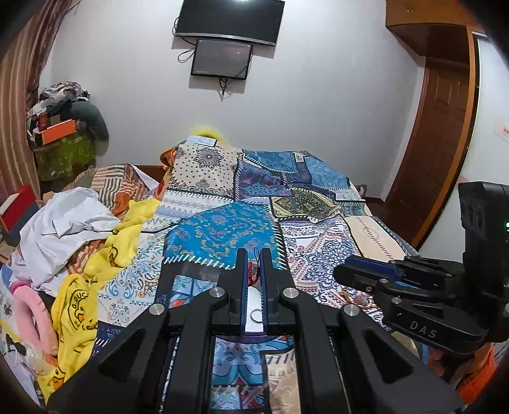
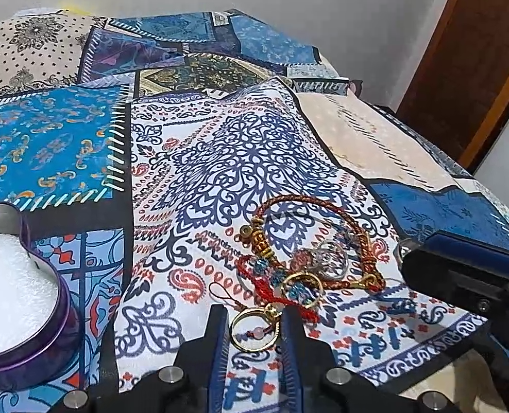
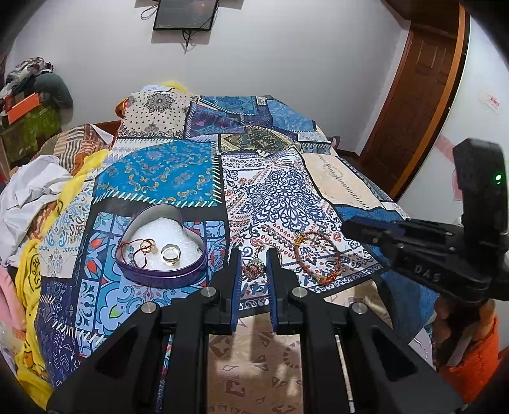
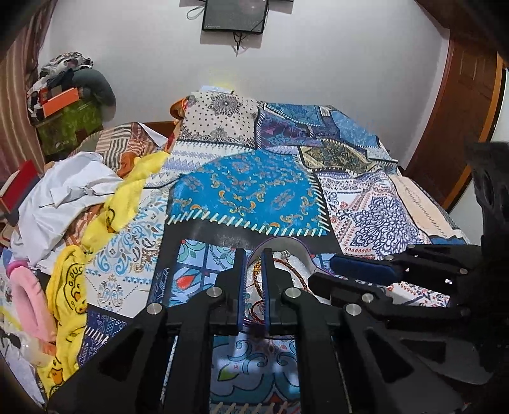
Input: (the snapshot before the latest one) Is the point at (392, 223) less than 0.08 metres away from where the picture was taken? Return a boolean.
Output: False
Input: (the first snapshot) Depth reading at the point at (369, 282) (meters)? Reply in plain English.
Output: As far as I can tell, the point at (369, 282) is 0.12 metres from the camera.
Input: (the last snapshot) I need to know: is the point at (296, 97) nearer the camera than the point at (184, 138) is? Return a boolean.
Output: False
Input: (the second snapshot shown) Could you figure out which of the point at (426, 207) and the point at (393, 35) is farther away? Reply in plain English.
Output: Of the two, the point at (426, 207) and the point at (393, 35), the farther is the point at (393, 35).
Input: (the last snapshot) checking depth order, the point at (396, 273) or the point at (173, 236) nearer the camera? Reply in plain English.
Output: Of the point at (396, 273) and the point at (173, 236), nearest the camera position is the point at (396, 273).
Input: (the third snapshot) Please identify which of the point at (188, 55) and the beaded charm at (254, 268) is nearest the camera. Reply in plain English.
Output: Between the point at (188, 55) and the beaded charm at (254, 268), the one more in the foreground is the beaded charm at (254, 268).
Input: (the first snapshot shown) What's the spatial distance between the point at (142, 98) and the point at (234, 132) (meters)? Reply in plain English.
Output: Straight-line distance, the point at (142, 98) to the point at (234, 132): 0.81 metres.
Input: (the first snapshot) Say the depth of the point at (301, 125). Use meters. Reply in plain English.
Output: The point at (301, 125) lies at roughly 1.52 metres from the camera.
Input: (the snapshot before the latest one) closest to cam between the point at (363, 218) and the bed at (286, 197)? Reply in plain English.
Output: The nearer to the camera, of the point at (363, 218) and the bed at (286, 197), is the point at (363, 218).
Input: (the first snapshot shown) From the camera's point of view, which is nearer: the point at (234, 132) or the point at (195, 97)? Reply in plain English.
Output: Of the two, the point at (234, 132) and the point at (195, 97), the one nearest the camera is the point at (195, 97).
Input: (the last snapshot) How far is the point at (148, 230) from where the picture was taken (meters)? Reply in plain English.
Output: The point at (148, 230) sits 0.22 metres from the camera.
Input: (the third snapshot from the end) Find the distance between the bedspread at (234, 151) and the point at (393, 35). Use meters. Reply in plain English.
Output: The point at (393, 35) lies at a distance from the bedspread at (234, 151) of about 2.09 metres.
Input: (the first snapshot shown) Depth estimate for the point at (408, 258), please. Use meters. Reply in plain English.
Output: Seen from the camera, the point at (408, 258) lies at a depth of 0.14 metres.
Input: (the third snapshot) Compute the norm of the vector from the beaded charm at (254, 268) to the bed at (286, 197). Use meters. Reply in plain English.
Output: Straight-line distance, the beaded charm at (254, 268) to the bed at (286, 197): 0.12 metres.
